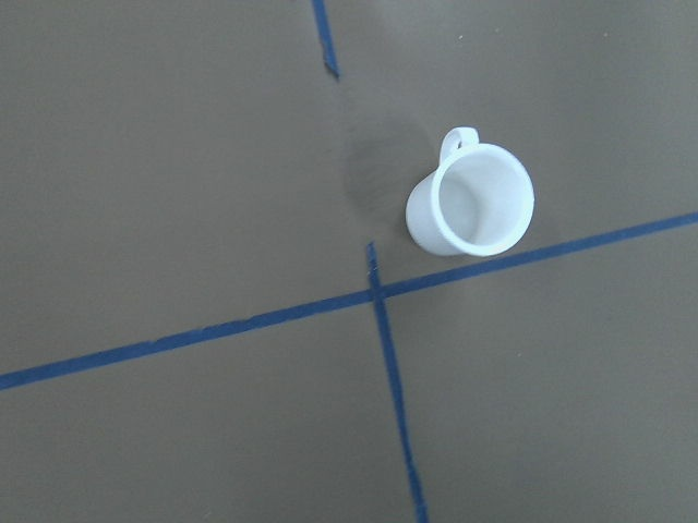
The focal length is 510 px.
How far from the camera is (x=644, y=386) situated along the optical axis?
1.420 ft

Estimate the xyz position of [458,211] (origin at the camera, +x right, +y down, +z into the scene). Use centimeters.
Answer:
(8.5, -4.0, 39.1)

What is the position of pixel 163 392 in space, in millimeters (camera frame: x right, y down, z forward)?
(-128, 89, 347)

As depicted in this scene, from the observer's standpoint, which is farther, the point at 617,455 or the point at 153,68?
the point at 617,455

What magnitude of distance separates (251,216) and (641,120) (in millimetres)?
356

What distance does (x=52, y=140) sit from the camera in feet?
1.126

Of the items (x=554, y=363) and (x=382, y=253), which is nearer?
(x=382, y=253)

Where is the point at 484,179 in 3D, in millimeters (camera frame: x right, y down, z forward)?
(100, -62, 372)

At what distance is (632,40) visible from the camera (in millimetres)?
454

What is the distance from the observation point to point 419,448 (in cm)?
38.5

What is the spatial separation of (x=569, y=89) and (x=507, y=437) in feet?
0.980

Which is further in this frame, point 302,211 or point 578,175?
point 578,175

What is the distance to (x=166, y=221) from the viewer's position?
35.6cm

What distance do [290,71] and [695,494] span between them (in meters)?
0.494

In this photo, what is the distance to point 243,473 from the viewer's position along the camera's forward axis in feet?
1.164

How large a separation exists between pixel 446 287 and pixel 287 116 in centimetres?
18.0

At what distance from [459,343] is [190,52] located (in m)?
0.298

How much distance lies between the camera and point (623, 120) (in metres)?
0.447

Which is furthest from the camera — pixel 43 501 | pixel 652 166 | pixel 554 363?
pixel 652 166

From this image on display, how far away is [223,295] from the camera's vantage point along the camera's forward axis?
361mm

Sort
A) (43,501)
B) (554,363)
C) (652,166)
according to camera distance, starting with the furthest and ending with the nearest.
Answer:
(652,166) → (554,363) → (43,501)

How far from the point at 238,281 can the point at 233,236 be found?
3.2cm

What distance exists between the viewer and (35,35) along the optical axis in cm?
34.6
